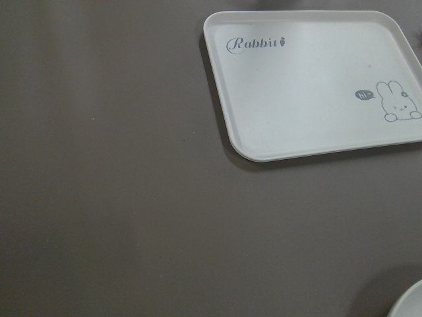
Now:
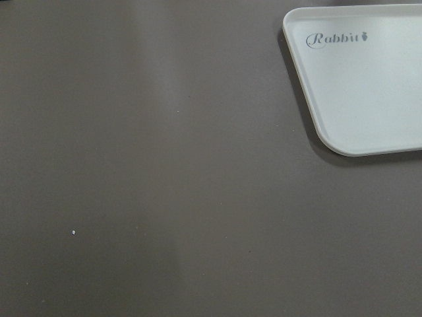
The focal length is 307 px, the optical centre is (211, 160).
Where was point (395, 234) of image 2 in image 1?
[295, 233]
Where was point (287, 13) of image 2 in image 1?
[208, 17]
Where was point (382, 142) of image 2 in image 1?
[290, 147]
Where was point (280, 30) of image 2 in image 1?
[201, 34]
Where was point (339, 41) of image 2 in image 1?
[258, 46]
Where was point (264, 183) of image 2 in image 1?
[177, 190]
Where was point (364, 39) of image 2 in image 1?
[282, 45]
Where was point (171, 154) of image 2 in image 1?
[85, 164]
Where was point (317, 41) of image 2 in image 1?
[237, 46]
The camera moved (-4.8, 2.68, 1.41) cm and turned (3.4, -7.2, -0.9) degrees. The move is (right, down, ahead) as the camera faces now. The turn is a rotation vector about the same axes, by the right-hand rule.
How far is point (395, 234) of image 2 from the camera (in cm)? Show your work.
Match in image 1: (295, 233)
Lens distortion: small
Without the rotation = (295, 233) rotated by (-3.4, 7.2, 0.9) degrees = (339, 258)
Shift in x = 339 - 395 = -56 px
Pixels from centre = 339 - 211 = 128 px
Depth = (focal length × move right - pixels from centre × move ahead) / shift = (307 × (-4.8) - 128 × 1.41) / (-56) = (-1473.6 - 180.48) / (-56) = -1654.08 / (-56) = 29.5 cm
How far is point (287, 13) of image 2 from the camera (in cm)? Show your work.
Match in image 1: (208, 17)
Lens distortion: small
Without the rotation = (208, 17) rotated by (-3.4, 7.2, 0.9) degrees = (248, 38)
Shift in x = 248 - 287 = -39 px
Pixels from centre = 248 - 211 = 37 px
Depth = (focal length × move right - pixels from centre × move ahead) / shift = (307 × (-4.8) - 37 × 1.41) / (-39) = (-1473.6 - 52.17) / (-39) = -1525.77 / (-39) = 39.1 cm
